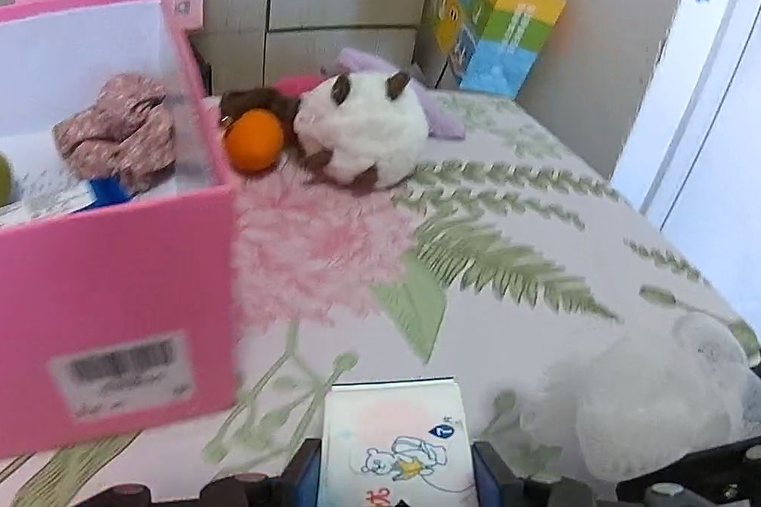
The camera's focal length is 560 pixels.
Is the white plush wider than 2.1 inches across?
Yes.
Right or left: which way would the orange ball need to move to be horizontally centred in the frame?
Right.
